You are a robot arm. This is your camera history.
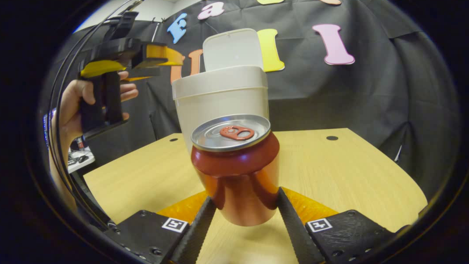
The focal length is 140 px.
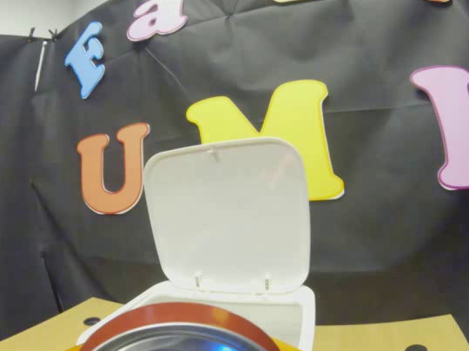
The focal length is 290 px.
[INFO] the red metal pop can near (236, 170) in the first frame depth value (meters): 0.080
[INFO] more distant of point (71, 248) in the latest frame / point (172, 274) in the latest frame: point (71, 248) in the latest frame
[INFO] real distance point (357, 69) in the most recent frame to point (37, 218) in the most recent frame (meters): 1.246
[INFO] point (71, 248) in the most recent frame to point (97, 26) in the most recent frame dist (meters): 1.029
